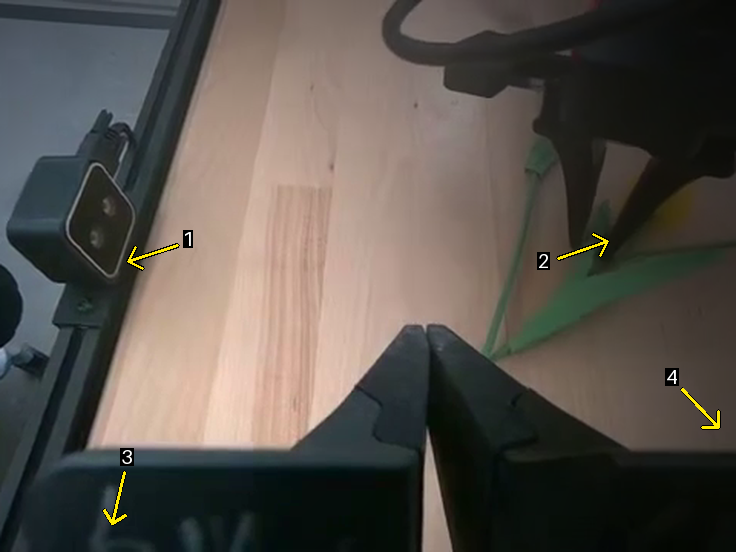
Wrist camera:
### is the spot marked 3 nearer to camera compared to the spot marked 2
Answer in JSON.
{"result": true}

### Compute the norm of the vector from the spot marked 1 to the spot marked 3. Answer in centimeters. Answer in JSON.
{"result_cm": 23.9}

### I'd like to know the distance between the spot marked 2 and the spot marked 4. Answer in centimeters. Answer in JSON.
{"result_cm": 10.3}

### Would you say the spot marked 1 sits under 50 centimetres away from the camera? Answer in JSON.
{"result": true}

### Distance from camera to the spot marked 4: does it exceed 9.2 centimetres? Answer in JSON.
{"result": true}

